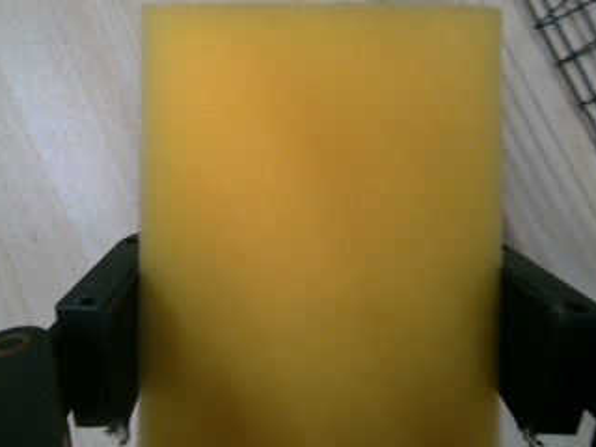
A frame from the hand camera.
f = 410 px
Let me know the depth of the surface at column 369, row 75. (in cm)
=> 7.1 cm
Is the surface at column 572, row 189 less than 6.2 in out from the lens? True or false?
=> true
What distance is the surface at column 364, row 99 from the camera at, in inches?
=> 2.8 in
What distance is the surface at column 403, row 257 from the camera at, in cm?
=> 7.4 cm
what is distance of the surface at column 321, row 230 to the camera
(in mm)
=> 72 mm
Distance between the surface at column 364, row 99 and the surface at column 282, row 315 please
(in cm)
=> 4.1 cm
